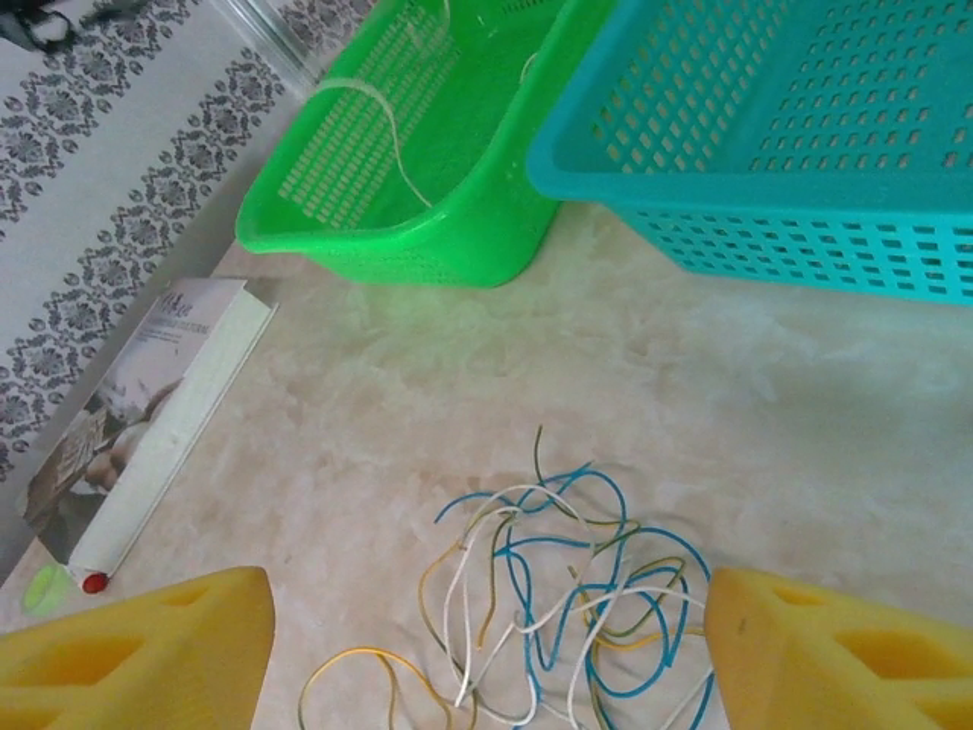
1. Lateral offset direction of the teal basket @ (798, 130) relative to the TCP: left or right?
Right.
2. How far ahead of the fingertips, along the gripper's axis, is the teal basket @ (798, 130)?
Around 28.3 cm.
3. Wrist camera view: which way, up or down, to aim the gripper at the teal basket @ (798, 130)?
Up.
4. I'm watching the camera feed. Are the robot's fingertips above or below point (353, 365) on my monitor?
Below.
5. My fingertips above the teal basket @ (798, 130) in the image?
No.
